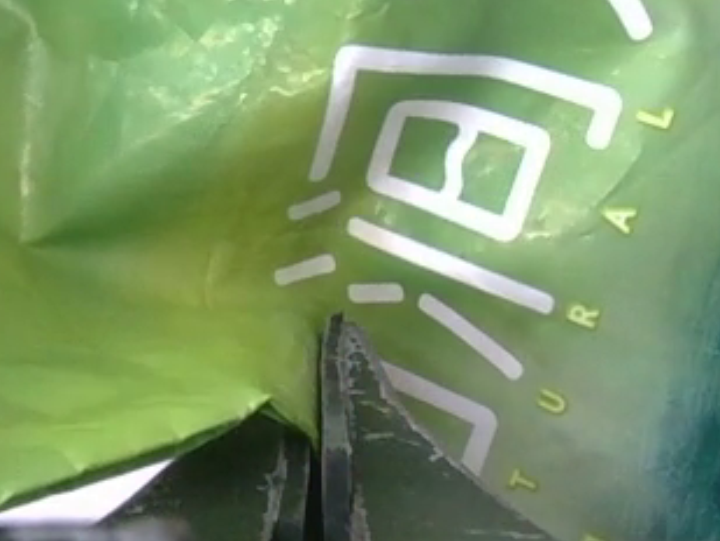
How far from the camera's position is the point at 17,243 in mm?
143

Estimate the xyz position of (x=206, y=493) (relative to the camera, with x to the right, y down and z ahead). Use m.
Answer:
(-0.013, 0.019, 0.086)

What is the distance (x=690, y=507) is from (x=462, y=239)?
2.00 inches

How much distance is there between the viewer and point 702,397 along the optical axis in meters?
0.146

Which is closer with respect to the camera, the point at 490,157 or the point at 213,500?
the point at 213,500

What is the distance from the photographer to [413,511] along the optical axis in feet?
0.269

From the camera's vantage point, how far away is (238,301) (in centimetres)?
14.6

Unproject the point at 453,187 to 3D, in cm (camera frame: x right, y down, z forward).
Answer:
(1.3, -1.2, 14.3)

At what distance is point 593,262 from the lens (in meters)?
0.141

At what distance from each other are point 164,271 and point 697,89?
0.260ft

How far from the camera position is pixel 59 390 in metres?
0.144

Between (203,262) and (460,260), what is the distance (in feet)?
0.120

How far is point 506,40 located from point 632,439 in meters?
0.059

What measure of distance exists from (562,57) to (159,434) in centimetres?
7.5

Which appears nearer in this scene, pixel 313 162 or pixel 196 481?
pixel 196 481

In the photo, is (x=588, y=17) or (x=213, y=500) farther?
(x=588, y=17)

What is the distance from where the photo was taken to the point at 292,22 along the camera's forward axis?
13.5 cm

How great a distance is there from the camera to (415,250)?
5.66 inches

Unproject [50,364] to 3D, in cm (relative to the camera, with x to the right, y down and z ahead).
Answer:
(-4.5, 1.4, 14.5)

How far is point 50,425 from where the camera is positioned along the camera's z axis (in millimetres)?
141

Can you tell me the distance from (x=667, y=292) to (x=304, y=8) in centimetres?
6.4
